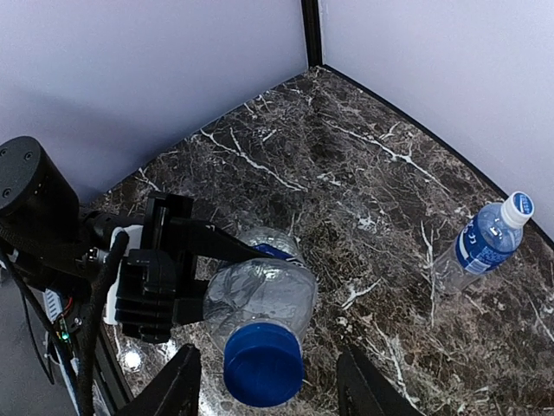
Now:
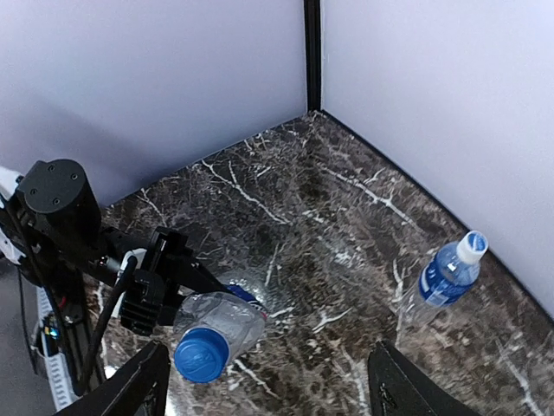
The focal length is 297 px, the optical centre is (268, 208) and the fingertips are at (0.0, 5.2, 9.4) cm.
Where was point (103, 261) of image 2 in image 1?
[92, 254]
